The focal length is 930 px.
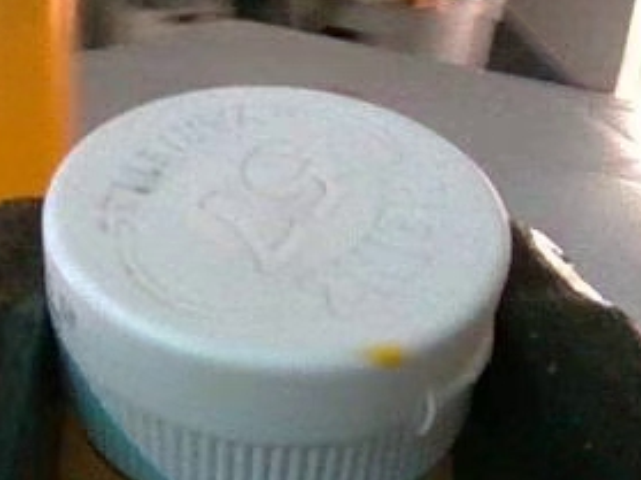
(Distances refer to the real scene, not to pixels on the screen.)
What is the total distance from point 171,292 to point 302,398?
0.01 m

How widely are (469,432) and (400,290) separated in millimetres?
20

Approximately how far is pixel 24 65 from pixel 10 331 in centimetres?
11.7

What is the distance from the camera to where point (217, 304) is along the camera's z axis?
0.06 meters

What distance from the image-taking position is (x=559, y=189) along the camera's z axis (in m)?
0.47

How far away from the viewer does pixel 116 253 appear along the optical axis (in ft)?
0.22

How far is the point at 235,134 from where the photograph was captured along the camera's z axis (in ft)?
0.27

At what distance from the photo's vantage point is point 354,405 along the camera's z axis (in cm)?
6.3

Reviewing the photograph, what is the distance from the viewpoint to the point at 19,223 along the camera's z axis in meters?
0.08

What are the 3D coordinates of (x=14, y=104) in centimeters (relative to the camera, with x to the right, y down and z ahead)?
(-5.9, -2.7, 17.4)

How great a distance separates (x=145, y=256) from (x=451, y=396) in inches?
0.97

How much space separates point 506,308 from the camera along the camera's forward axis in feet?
0.26

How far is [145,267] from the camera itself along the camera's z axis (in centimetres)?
6.6

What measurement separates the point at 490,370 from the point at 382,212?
0.02 m

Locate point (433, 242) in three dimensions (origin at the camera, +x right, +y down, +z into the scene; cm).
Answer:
(0.8, 0.0, 7.3)

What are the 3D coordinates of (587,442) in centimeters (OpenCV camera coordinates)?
(1.8, 1.3, 6.6)

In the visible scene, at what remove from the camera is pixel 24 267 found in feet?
0.24
